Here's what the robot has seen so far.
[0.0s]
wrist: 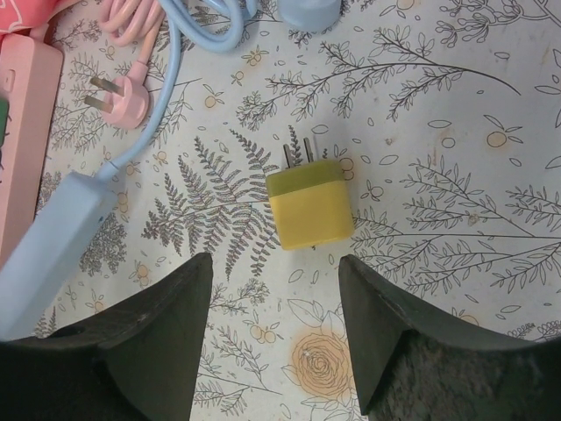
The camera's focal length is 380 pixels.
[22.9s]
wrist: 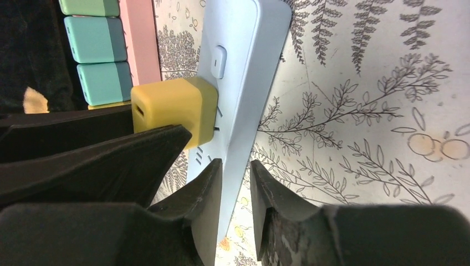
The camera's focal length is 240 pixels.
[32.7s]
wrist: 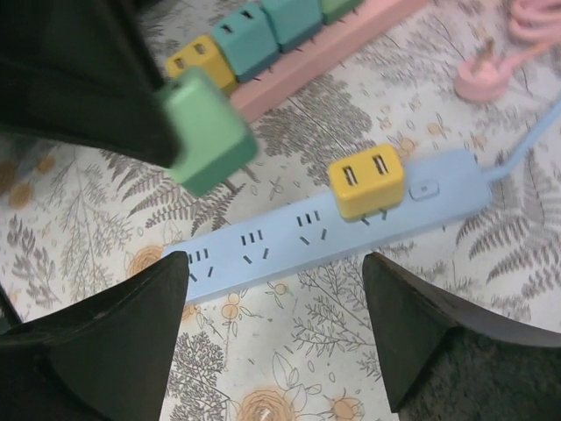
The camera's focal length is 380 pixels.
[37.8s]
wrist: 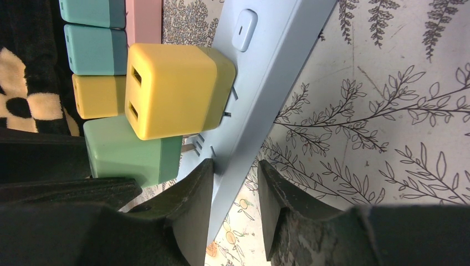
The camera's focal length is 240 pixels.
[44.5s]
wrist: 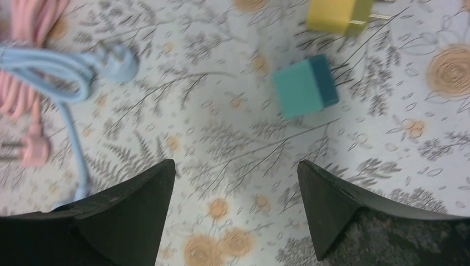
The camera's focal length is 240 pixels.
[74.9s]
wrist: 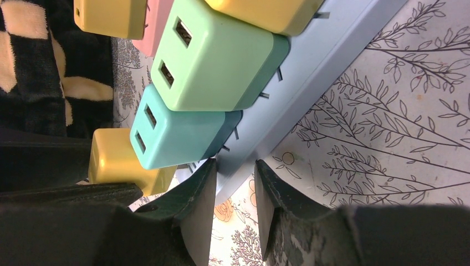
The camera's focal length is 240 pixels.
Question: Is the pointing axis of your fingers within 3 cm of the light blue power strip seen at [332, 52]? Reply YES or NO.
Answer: NO

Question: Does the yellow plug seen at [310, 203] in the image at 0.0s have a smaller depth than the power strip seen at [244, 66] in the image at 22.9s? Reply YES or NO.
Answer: NO

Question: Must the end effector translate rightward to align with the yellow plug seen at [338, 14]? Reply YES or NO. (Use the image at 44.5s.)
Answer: YES

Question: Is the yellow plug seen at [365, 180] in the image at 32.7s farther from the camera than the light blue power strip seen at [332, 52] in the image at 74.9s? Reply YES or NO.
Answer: YES

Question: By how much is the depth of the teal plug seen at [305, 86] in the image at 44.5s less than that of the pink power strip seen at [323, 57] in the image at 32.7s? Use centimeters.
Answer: 12.5 cm

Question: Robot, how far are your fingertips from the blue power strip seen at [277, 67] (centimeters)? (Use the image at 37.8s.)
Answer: 6.7 cm

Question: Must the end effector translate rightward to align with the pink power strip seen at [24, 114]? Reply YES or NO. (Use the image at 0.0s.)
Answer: NO

